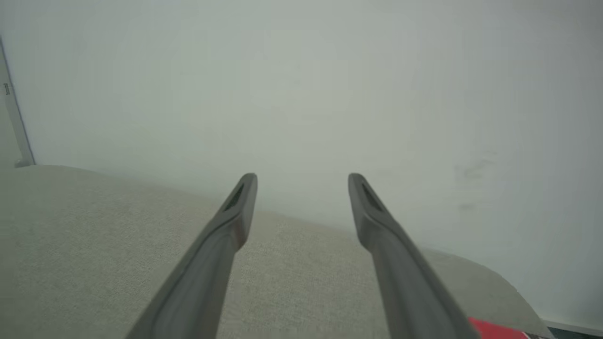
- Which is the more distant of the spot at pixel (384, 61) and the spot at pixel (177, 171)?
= spot at pixel (177, 171)
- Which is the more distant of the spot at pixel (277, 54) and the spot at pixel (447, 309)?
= spot at pixel (277, 54)
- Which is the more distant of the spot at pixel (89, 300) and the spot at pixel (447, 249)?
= spot at pixel (447, 249)
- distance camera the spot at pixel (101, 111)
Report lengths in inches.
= 28.0
